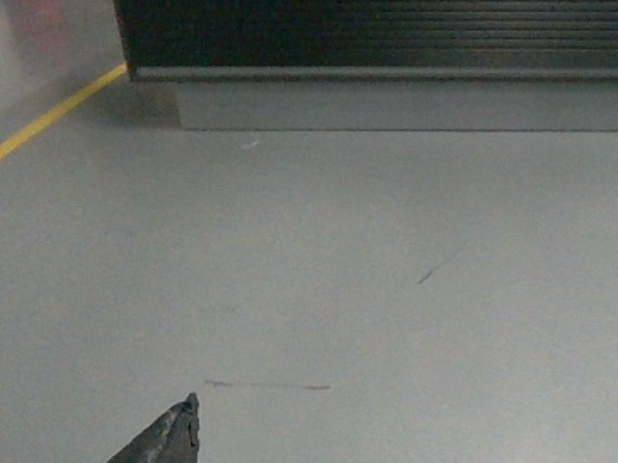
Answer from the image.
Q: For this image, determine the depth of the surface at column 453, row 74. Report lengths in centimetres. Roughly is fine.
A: Roughly 169 cm.
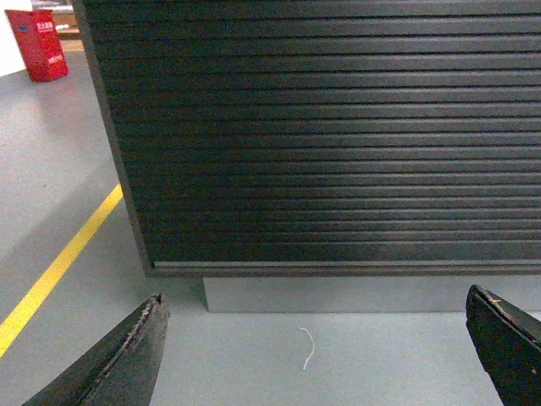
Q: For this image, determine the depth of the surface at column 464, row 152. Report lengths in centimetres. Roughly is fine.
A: Roughly 57 cm.
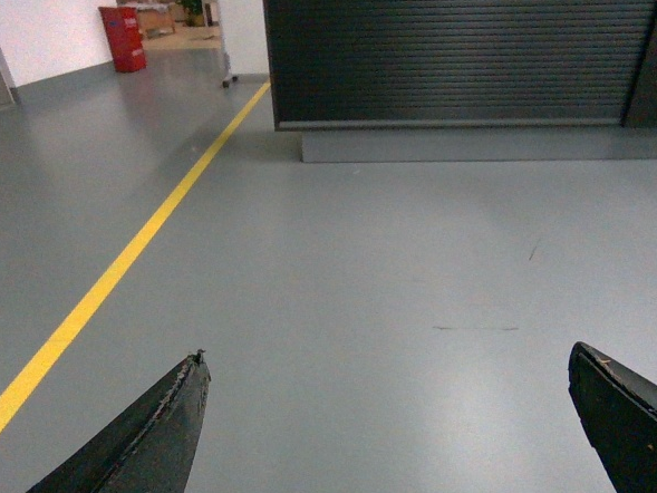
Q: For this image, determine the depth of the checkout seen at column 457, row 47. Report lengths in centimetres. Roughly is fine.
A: Roughly 157 cm.
